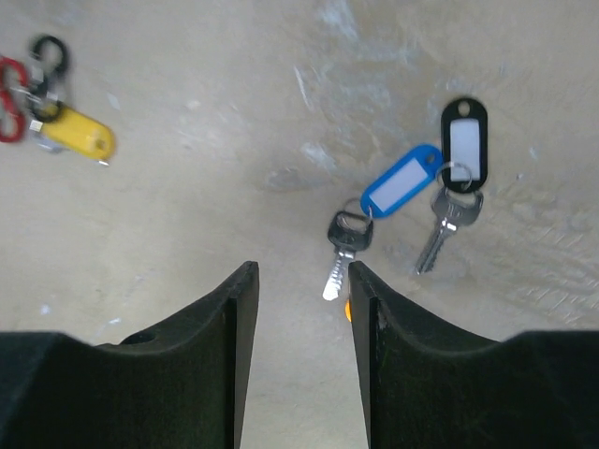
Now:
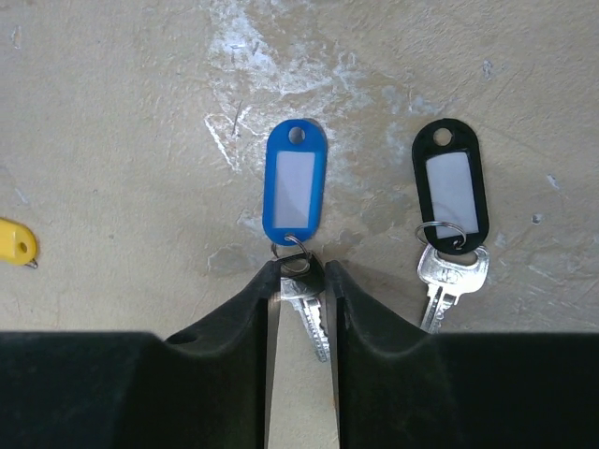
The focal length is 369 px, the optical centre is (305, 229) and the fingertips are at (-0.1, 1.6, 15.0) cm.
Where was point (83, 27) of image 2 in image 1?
out of view
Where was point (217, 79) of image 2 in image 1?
[313, 39]
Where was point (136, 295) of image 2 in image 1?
[192, 200]
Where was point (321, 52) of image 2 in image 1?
[393, 35]
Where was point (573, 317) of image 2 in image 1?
[532, 254]
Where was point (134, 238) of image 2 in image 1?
[206, 151]
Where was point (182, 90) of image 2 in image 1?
[282, 41]
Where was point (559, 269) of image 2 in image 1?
[527, 217]
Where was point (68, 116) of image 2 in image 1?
[180, 43]
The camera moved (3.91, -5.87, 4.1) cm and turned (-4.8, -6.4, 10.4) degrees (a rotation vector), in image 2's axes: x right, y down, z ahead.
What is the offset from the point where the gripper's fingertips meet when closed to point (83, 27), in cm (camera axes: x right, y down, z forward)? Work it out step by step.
Match in image 1: out of view, so can't triangulate
Depth by eye ~ 14.9 cm
Right of the camera ~ -9.1 cm
Down from the camera ~ -8.3 cm
From the fingertips = (right, down, depth) - fingertips = (-9.1, -8.3, 14.9) - (-0.1, 1.6, 15.0) = (-9.0, -9.9, -0.1) cm
Between the fingers? no
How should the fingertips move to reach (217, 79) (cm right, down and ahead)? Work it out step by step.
Match in image 1: (313, 39)
Lens distortion: small
With the camera's turn undone = (313, 39) rotated by (4.8, 6.4, -10.4) degrees = (316, -5)
Shift in x = 316 - 217 = 99 px
Pixels from centre = 316 - 305 = 11 px
Depth = (focal length * move right - pixels from centre * move ahead) / shift = (369 * 3.91 - 11 * 4.1) / 99 = (1442.79 - 45.1) / 99 = 1397.69 / 99 = 14.1 cm
Right of the camera = (x - centre x) * depth / focal length = (217 - 305) * 14.1 / 369 = -3.4 cm
Down from the camera = (y - centre y) * depth / focal length = (79 - 229) * 14.1 / 369 = -5.7 cm
From the fingertips = (right, down, depth) - fingertips = (-3.4, -5.7, 14.1) - (-0.1, 1.6, 15.0) = (-3.3, -7.3, -0.9) cm
Between the fingers? no
